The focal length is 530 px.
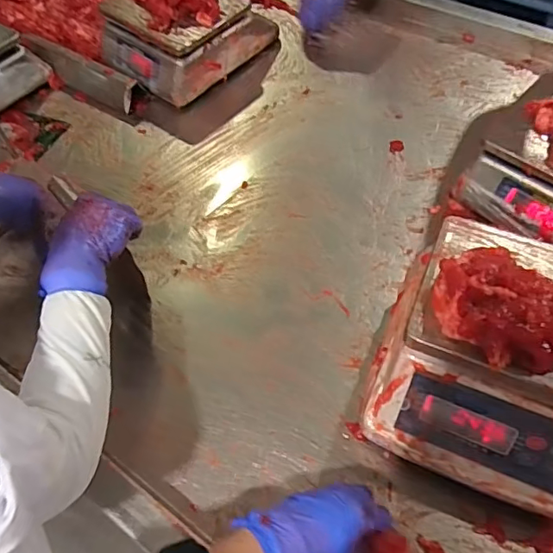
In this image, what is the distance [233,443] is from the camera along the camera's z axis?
587 millimetres

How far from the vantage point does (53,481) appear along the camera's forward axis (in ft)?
1.27

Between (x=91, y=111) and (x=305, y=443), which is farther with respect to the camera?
(x=91, y=111)

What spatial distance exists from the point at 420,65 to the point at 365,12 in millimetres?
180

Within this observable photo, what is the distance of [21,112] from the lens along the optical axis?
92.8cm

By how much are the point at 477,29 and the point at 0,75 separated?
0.87 metres

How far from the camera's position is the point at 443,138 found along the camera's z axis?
0.87 metres

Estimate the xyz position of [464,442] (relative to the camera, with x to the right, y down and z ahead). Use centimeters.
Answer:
(18.4, 16.2, 52.5)

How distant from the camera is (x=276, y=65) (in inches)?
39.05

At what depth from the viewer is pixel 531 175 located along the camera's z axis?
692 mm

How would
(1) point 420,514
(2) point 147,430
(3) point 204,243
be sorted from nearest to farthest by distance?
(1) point 420,514 → (2) point 147,430 → (3) point 204,243

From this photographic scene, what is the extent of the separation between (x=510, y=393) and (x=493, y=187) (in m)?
0.34

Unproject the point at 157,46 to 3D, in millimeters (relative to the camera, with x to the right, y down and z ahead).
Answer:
(-198, -384, 863)

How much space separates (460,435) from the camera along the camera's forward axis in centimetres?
52.4

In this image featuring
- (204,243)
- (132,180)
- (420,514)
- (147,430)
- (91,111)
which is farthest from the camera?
(91,111)

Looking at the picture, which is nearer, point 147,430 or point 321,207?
point 147,430

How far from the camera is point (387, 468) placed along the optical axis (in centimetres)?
57.7

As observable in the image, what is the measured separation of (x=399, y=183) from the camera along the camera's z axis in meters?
0.82

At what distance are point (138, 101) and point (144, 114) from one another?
32 millimetres

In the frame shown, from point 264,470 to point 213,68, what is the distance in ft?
2.26

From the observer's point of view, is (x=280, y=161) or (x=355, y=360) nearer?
(x=355, y=360)

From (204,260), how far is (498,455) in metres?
0.43

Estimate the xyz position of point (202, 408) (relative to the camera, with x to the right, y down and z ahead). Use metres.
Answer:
(-0.086, 0.152, 0.608)
